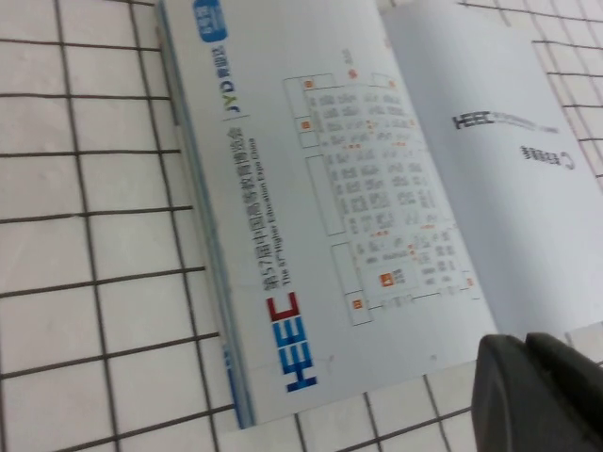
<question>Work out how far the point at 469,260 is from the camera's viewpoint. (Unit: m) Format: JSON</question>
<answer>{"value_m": 0.39}</answer>
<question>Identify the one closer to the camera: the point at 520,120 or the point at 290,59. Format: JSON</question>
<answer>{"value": "point at 290,59"}</answer>
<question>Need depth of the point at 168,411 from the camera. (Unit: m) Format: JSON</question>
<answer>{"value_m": 0.30}</answer>
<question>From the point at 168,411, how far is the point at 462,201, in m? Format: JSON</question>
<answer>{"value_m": 0.27}</answer>
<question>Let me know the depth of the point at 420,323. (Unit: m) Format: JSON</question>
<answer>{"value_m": 0.34}</answer>
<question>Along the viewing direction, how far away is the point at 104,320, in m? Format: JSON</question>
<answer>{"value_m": 0.31}</answer>
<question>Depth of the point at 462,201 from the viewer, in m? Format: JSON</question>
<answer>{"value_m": 0.44}</answer>
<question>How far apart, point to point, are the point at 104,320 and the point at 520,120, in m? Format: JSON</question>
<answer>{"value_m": 0.39}</answer>
